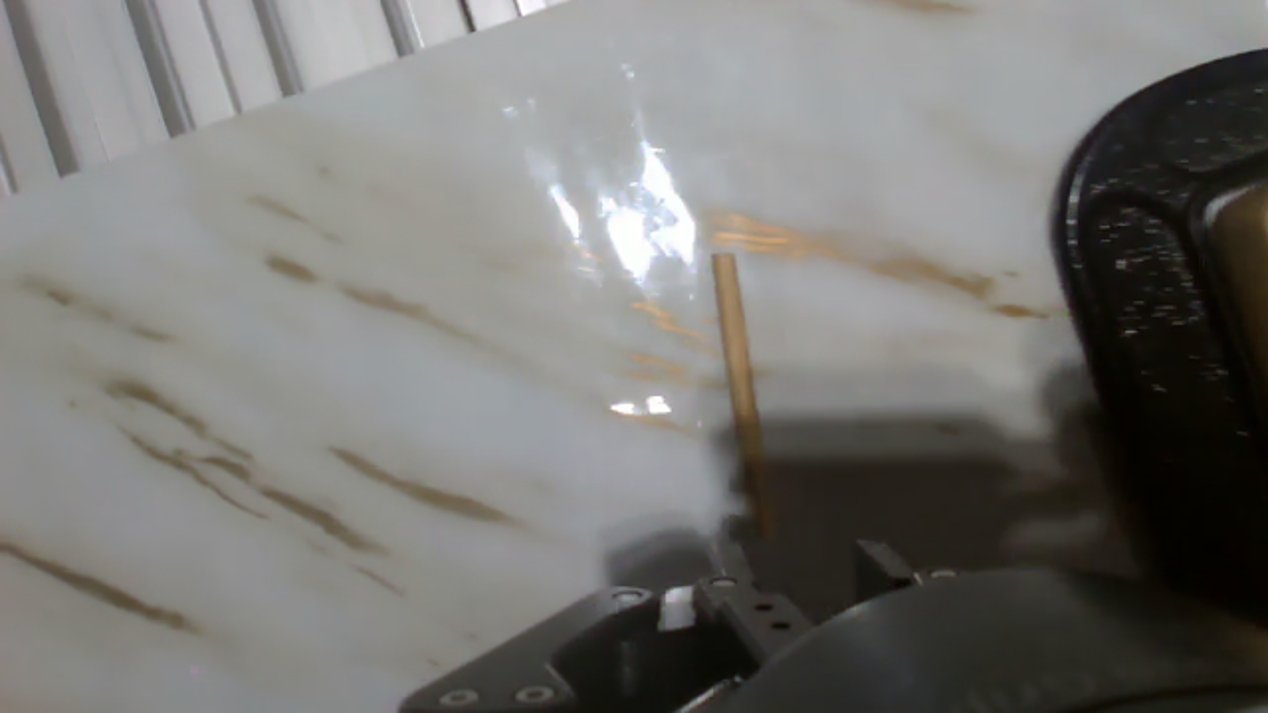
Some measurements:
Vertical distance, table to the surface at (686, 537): 0 mm
